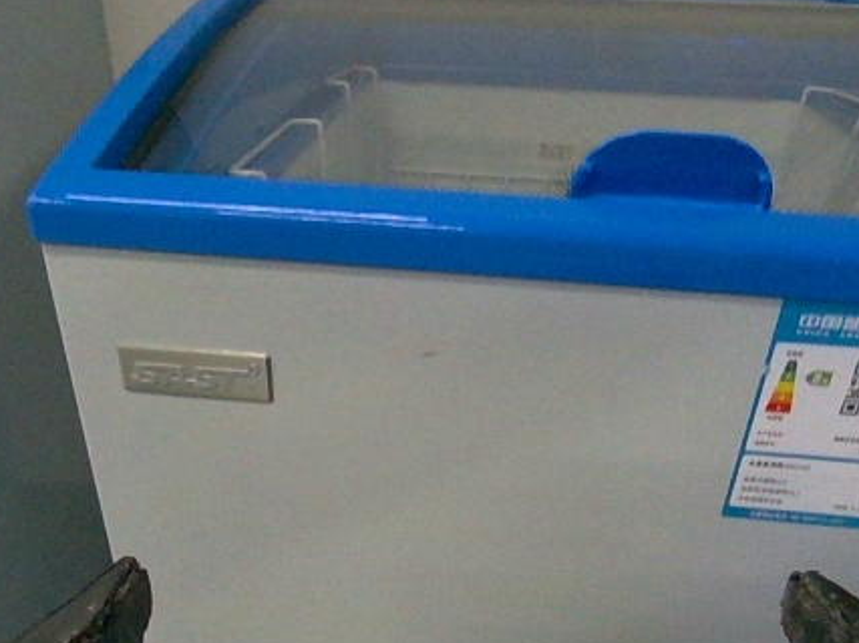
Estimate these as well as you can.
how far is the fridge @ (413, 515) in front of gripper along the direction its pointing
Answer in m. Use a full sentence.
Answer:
Depth-wise, along the approach, the fridge @ (413, 515) lies in front of the fingers by 0.234 m.
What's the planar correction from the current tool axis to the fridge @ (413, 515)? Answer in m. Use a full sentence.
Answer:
The in-plane displacement from the gripper axis to the fridge @ (413, 515) amounts to 0.002 m right and 0.160 m down.
